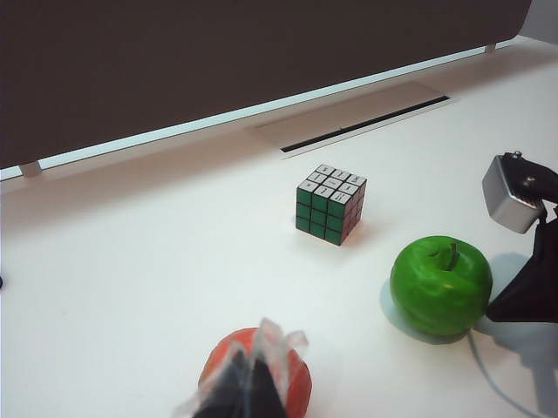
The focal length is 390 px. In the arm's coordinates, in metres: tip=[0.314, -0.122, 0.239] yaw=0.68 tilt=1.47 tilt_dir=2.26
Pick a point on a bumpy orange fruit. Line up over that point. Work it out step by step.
Bumpy orange fruit: at (296, 383)
Where the gripper would land: below the image
Error right in the image ≈ 0.007 m
Error up in the image ≈ 0.087 m
Image right, in the arm's axes = (cos(yaw), sin(yaw)) = (cos(0.68), sin(0.68)) = (0.778, 0.629)
Image up, in the arm's axes = (-sin(yaw), cos(yaw)) = (-0.629, 0.778)
Move = error right × image right + error up × image up = 0.007 × (0.778, 0.629) + 0.087 × (-0.629, 0.778) = (-0.049, 0.072) m
New position = tip + move = (0.314, -0.122) + (-0.049, 0.072) = (0.265, -0.050) m
Length of the move = √((-0.049)² + 0.072²) = 0.087 m
Lined up already (within 0.02 m)? 0.087 ≥ 0.02, so no
